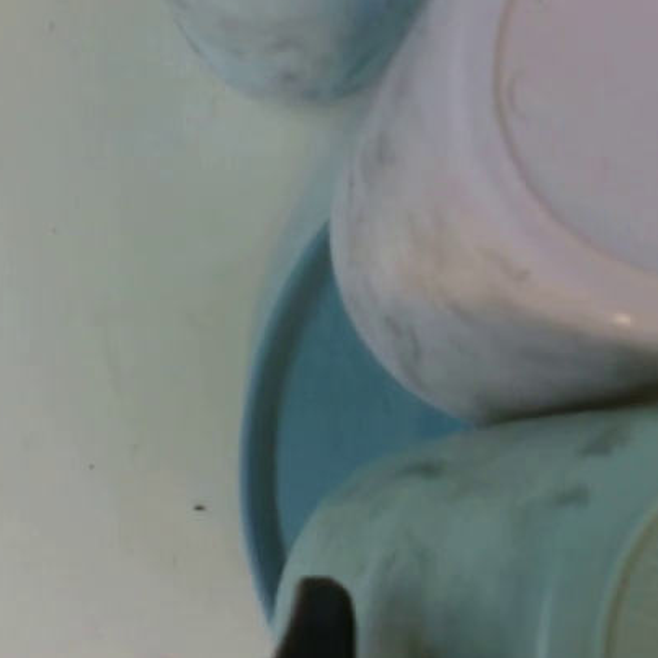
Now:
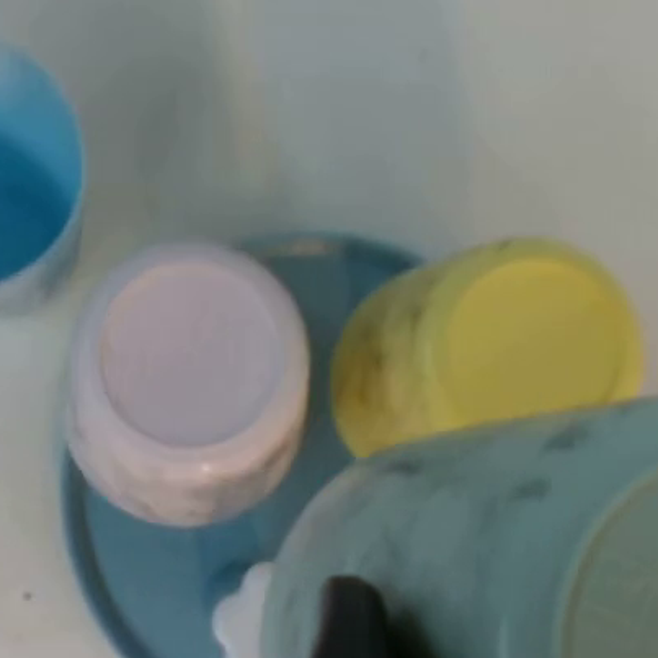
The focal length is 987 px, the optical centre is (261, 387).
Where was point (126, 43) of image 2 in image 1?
out of view
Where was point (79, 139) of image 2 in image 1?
out of view
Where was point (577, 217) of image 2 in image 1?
out of view
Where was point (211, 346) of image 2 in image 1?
out of view
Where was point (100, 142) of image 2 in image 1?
out of view
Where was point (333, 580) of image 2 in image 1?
on the gripper
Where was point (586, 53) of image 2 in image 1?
out of view
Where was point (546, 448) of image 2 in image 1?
on the gripper
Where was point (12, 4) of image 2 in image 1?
out of view
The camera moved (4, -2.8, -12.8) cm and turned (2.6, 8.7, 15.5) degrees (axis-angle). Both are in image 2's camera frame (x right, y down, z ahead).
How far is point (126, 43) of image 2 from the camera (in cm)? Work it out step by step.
Same point in image 1: out of view, so can't triangulate
Depth by eye: about 40.2 cm
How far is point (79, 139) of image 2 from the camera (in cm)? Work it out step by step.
Same point in image 1: out of view, so can't triangulate
Depth by eye: about 30.1 cm
